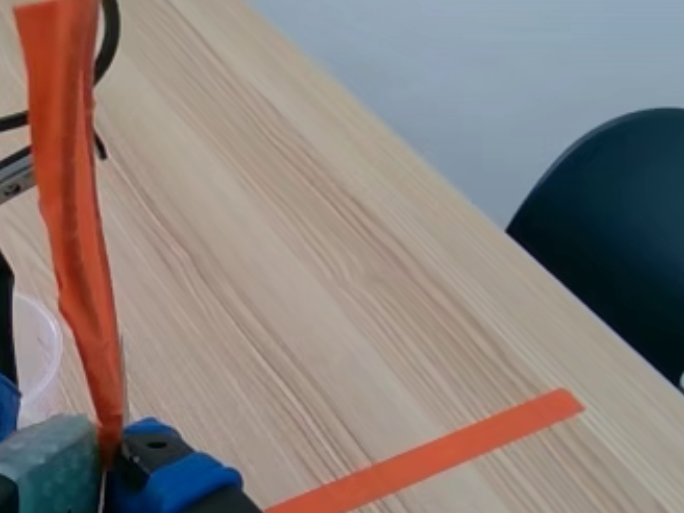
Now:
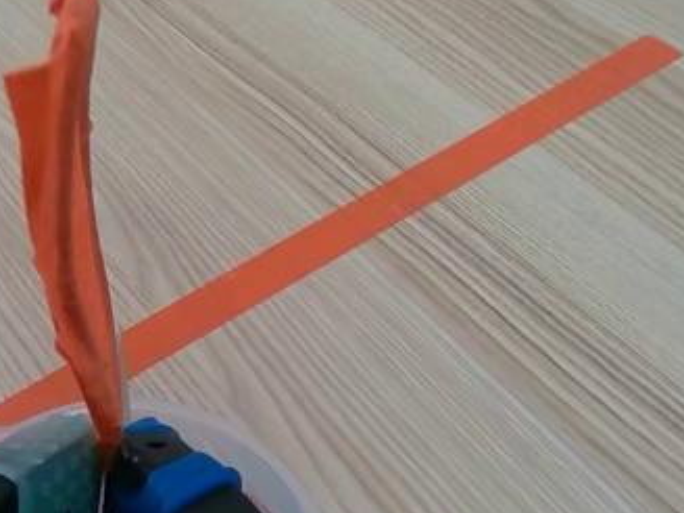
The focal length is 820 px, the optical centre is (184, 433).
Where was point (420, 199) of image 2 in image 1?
[381, 489]
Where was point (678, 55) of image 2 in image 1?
[581, 409]
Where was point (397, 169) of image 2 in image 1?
[368, 462]
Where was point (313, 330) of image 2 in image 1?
out of view
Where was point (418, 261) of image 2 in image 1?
out of view
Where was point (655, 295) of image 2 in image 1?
out of view
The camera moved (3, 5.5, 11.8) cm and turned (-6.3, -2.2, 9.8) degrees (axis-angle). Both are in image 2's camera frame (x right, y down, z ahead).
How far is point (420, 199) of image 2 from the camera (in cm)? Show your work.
In image 1: (381, 489)
Lens distortion: small
With the camera's turn undone = (381, 489) rotated by (6.3, 2.2, -9.8) degrees = (414, 362)
Parallax in y = 362 − 199 = 163 px
Pixels from centre = 362 − 433 = -71 px
Depth = (focal length × move down − pixels from centre × move ahead) / parallax = (820 × 5.5 − (-71) × 11.8) / 163 = (4510 − (-837.8)) / 163 = 5347.8 / 163 = 32.8 cm
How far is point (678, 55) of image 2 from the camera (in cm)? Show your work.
In image 1: (581, 409)
Lens distortion: too large to triangulate
Depth ≈ 34.3 cm
